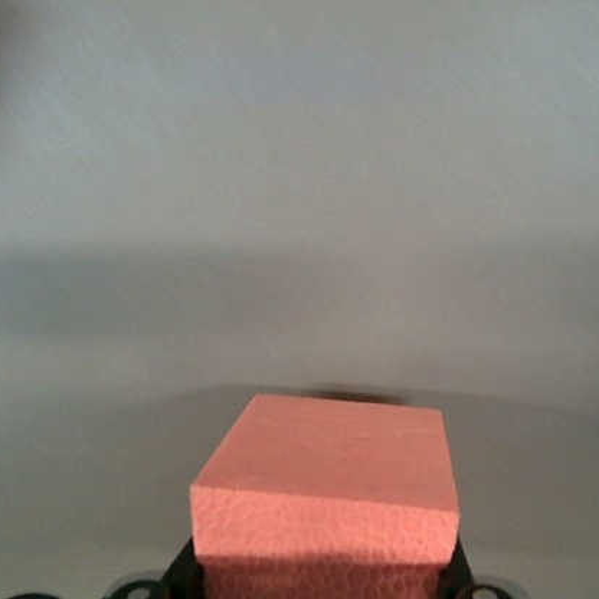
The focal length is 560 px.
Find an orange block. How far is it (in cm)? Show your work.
Location: (324, 500)
Opposite edges: (195, 542), (454, 542)
Size in the image = 454 - 195 = 259 px
Actual size ≈ 5.8 cm
Depth = focal length × actual size / size in the image = 560 × 5.8 / 259 = 12.5 cm
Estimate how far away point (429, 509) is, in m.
0.12
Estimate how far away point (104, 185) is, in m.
0.18
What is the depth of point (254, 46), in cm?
17.1
